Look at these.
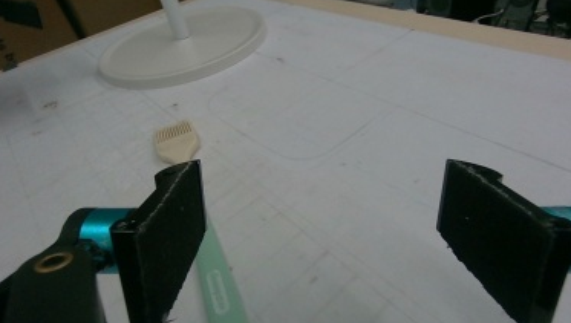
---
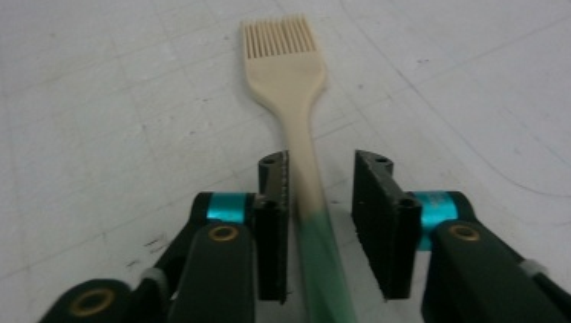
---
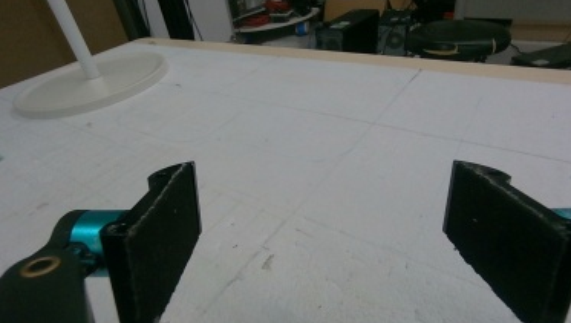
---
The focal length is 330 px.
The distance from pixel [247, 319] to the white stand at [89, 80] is 0.463 m.
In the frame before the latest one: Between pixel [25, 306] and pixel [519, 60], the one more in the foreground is pixel [25, 306].
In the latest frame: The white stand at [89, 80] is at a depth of 0.485 m.
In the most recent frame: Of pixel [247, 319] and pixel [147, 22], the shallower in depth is pixel [247, 319].
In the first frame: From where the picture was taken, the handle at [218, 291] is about 0.162 m away.
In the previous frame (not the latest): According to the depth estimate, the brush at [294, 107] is 0.127 m from the camera.
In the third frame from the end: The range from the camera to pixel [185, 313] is 0.160 m.
